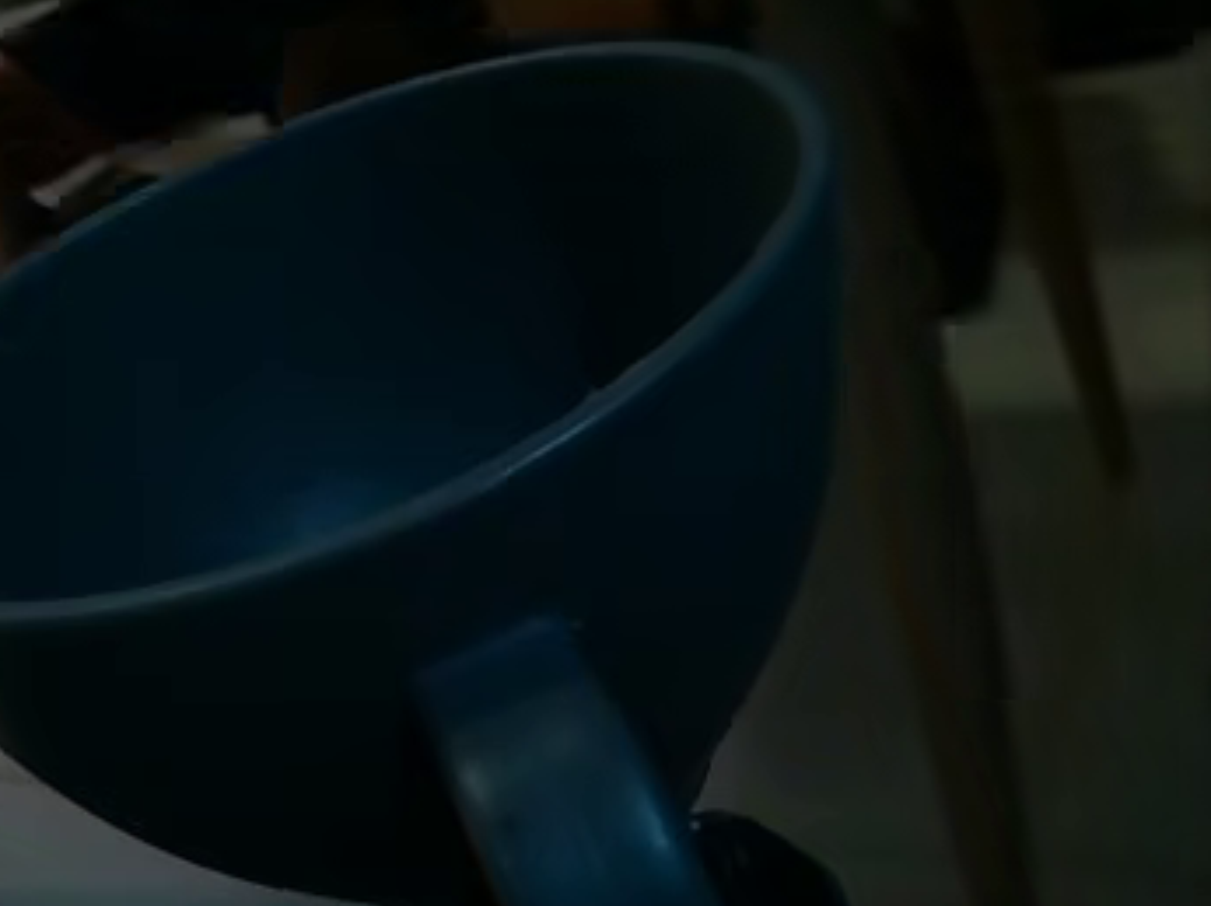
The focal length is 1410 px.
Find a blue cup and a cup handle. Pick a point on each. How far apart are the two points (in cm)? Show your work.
Blue cup: pixel (512, 355), depth ~ 17.4 cm
Cup handle: pixel (572, 827), depth ~ 7.8 cm
Offset in the image plane ~ 4.4 cm
Depth offset = 17.4 - 7.8 = 9.6 cm
Straight-line distance = sqrt(offset in the image plane**2 + depth offset**2) = sqrt(4.4**2 + 9.6**2) = 10.6 cm
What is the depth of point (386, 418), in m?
0.18
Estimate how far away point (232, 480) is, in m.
0.17
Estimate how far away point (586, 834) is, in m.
0.08
